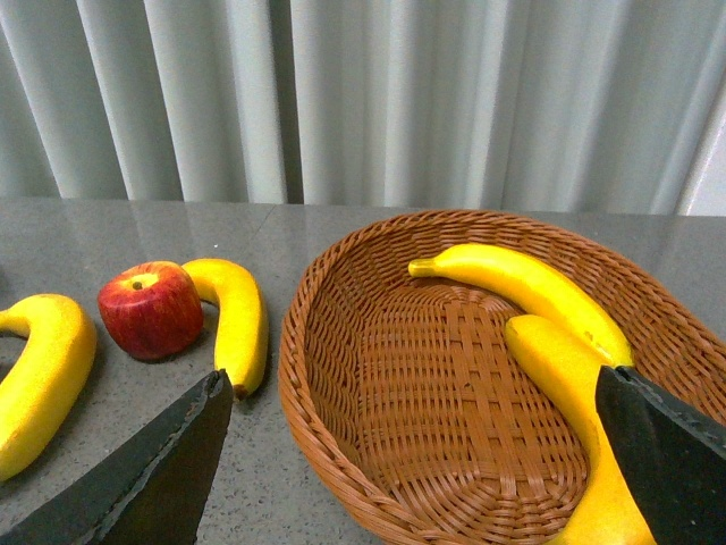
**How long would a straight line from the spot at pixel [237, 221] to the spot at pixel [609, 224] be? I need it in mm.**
481 mm.

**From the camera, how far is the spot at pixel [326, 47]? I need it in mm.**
544 mm.

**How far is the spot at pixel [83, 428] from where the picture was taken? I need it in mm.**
287 mm.

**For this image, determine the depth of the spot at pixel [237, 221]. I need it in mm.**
574 mm.

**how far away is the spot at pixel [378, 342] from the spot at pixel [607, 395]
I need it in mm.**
253 mm.

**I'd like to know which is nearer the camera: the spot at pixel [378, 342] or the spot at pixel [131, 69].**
The spot at pixel [378, 342].

